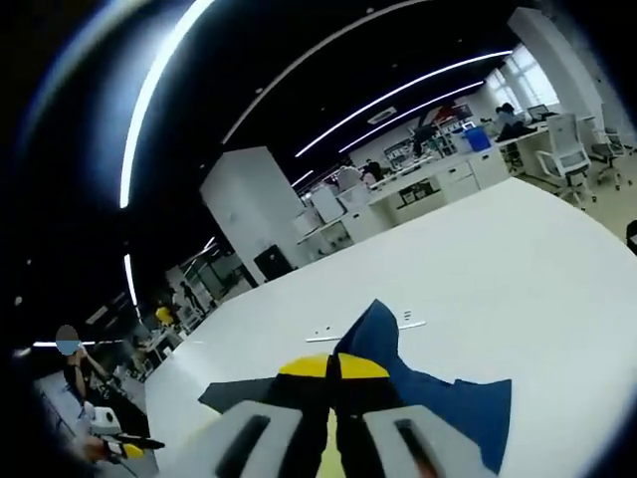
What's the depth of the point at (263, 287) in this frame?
approximately 1.399 metres
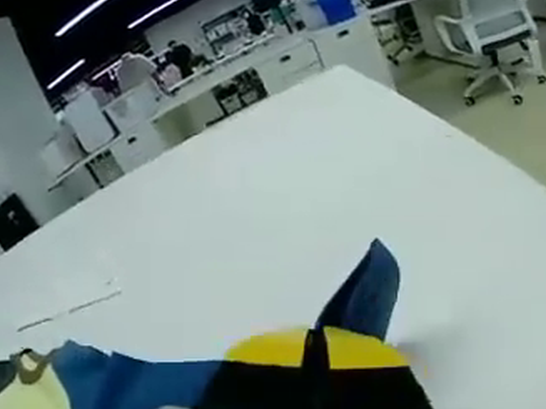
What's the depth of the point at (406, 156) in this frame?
approximately 0.356 metres
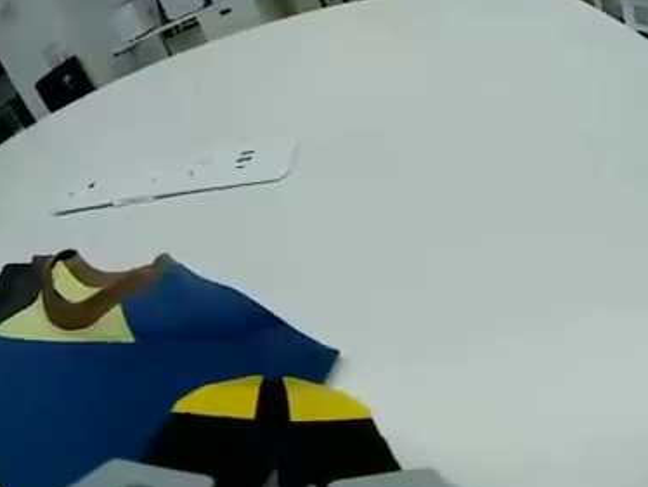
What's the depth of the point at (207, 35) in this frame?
approximately 1.818 metres
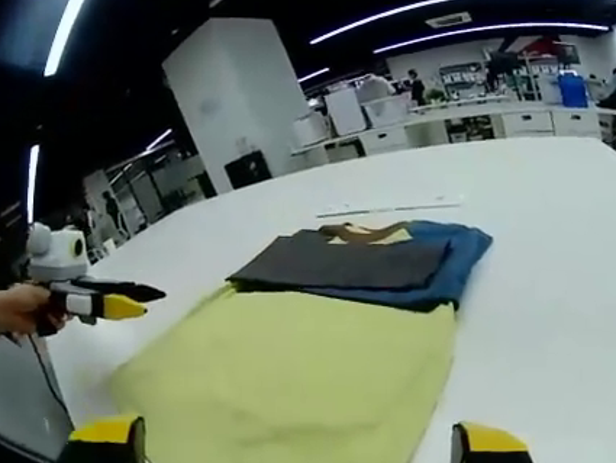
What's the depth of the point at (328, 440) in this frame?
approximately 0.164 metres
